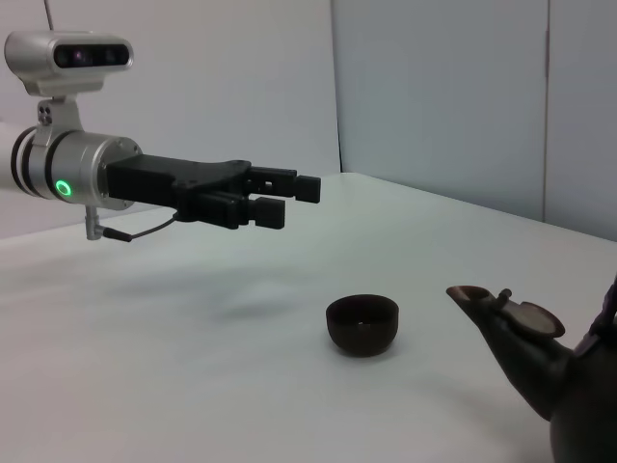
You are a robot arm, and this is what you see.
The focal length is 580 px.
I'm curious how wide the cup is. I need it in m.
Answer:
0.049
